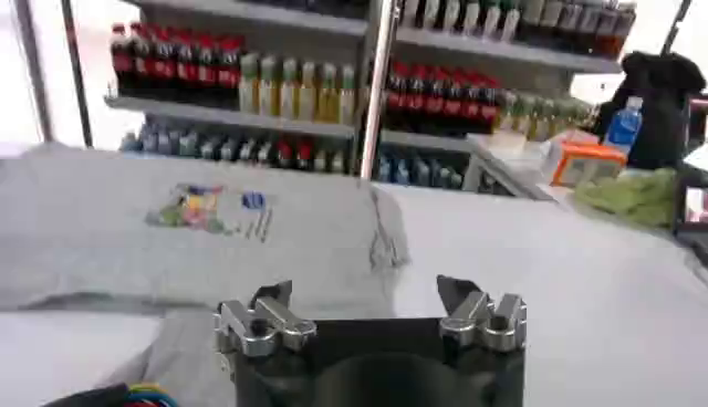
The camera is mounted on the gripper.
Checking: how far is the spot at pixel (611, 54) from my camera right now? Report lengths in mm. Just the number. 1362
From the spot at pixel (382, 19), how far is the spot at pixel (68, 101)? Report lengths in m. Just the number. 1.734
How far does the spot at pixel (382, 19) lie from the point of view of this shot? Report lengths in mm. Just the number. 1123
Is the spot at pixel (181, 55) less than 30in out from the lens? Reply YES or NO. NO
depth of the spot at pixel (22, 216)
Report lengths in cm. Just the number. 40.7
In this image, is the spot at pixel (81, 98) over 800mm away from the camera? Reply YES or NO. YES
